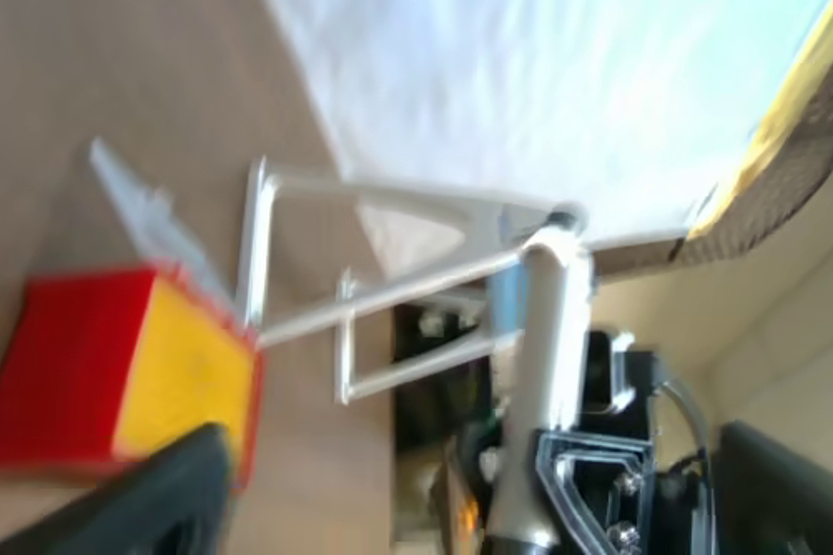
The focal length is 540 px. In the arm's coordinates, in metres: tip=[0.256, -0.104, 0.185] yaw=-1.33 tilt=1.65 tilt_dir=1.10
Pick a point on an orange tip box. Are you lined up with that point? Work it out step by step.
Orange tip box: pixel (133, 364)
Where the gripper would land if it went straight down: left of the picture
Offset right in the picture ≈ -0.050 m, after correcting for the viewing angle (in raw pixels, the point is right of the landing spot)
Offset up in the picture ≈ 0.109 m
Picture right, in the arm's axes = (cos(yaw), sin(yaw)) = (cos(-1.33), sin(-1.33)) = (0.238, -0.971)
Picture up, in the arm's axes = (-sin(yaw), cos(yaw)) = (0.971, 0.238)
Move = offset right × picture right + offset up × picture up = -0.050 × (0.238, -0.971) + 0.109 × (0.971, 0.238) = (0.094, 0.074) m
Goal = tip + move = (0.256, -0.104) + (0.094, 0.074) = (0.350, -0.030) m
Distance to move = √(0.094² + 0.074²) = 0.120 m
Lined up (within 0.02 m)? 0.120 ≥ 0.02, so no
